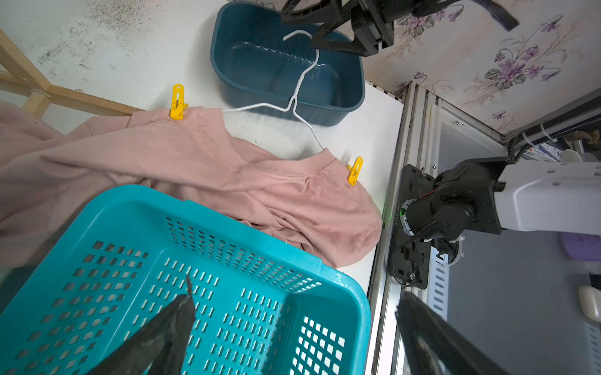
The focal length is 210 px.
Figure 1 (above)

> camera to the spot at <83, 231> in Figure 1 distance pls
16.4 cm
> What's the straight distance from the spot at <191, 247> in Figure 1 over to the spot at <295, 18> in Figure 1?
26.5 cm
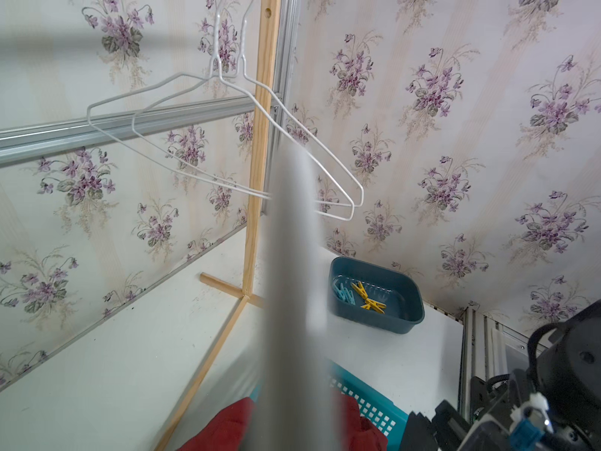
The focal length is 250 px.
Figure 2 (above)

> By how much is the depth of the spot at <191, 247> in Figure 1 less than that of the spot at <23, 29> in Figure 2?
6.2 cm
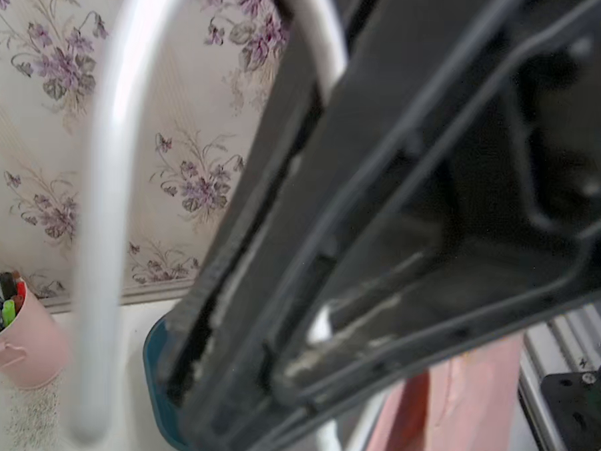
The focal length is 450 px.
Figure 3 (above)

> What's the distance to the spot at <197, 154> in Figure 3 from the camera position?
54.3 cm
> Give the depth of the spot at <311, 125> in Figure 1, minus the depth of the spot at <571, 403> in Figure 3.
-8.6 cm
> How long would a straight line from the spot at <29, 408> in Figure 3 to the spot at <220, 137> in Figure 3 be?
40.1 cm
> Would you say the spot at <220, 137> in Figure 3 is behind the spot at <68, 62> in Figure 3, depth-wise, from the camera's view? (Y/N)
Y
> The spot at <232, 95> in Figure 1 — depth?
31.9 cm
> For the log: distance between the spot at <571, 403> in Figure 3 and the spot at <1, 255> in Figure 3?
72.5 cm
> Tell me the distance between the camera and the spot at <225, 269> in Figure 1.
26.9 cm
